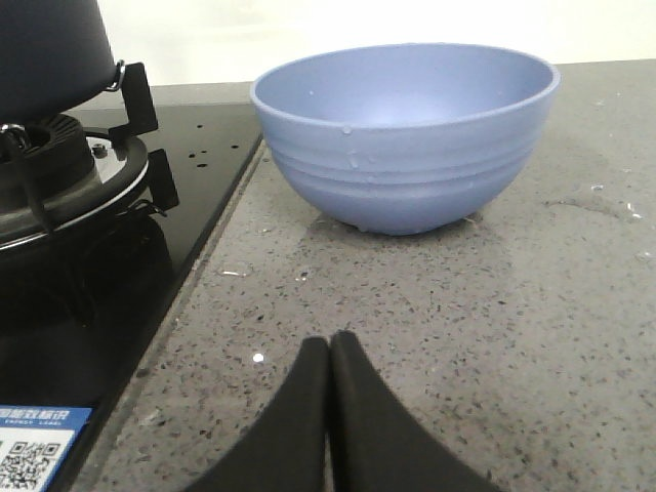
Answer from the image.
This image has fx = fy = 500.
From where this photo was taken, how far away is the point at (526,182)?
Roughly 29.8 cm.
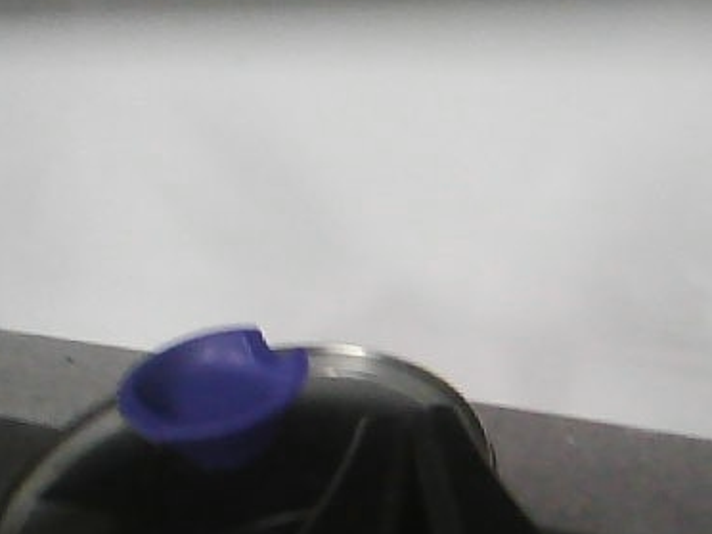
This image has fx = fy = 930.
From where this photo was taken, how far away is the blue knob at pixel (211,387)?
Roughly 31.9 cm.
